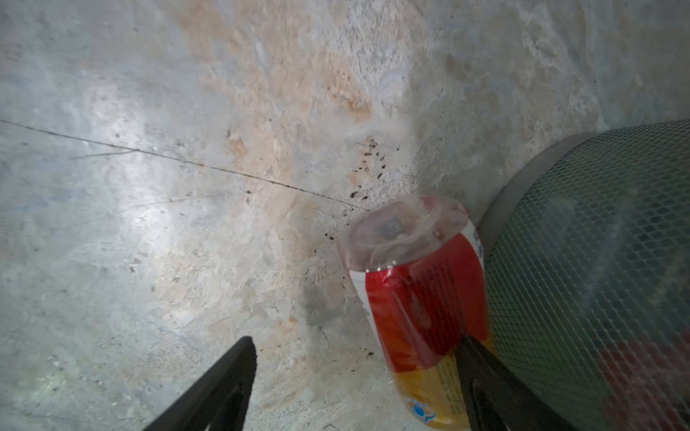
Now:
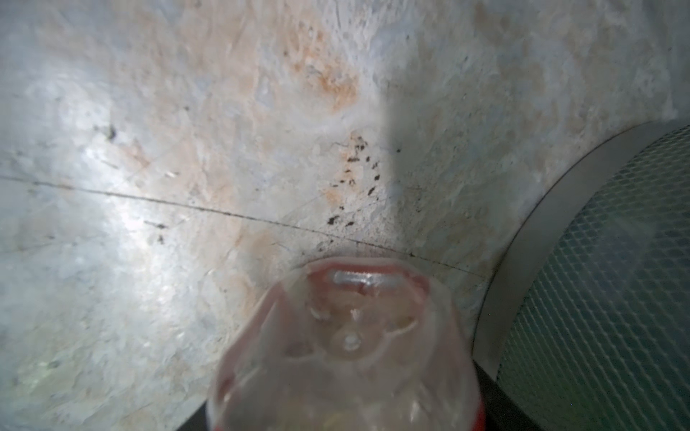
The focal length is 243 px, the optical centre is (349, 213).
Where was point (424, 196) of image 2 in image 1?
[416, 181]
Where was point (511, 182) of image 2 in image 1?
[480, 174]
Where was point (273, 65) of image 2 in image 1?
[321, 95]
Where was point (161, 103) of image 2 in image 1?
[256, 117]
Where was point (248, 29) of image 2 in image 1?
[308, 75]
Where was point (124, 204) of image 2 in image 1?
[229, 176]
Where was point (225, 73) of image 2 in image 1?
[293, 100]
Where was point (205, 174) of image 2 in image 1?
[277, 160]
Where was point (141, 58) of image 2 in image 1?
[249, 92]
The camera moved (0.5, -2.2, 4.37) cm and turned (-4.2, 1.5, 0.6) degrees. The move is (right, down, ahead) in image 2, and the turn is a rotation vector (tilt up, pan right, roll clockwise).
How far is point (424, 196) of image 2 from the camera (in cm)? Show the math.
Same point in image 1: (416, 181)
Lens distortion: small
Without the rotation = (416, 181) rotated by (4.2, -1.5, -0.6) degrees = (410, 162)
Disparity in y = 162 - 196 = -34 px
Pixels from centre = 162 - 213 = -51 px
Depth = (focal length * move down - pixels from centre * move ahead) / disparity = (243 * (-2.2) - (-51) * 4.37) / (-34) = (-534.6 - (-222.87)) / (-34) = -311.73 / (-34) = 9.2 cm
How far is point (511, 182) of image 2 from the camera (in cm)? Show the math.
Same point in image 1: (480, 174)
Lens distortion: small
Without the rotation = (480, 174) rotated by (4.2, -1.5, -0.6) degrees = (473, 155)
Disparity in x = 473 - 511 = -38 px
Pixels from centre = 473 - 349 = 124 px
Depth = (focal length * move right - pixels from centre * move ahead) / disparity = (243 * 0.5 - 124 * 4.37) / (-38) = (121.5 - 541.88) / (-38) = -420.38 / (-38) = 11.1 cm
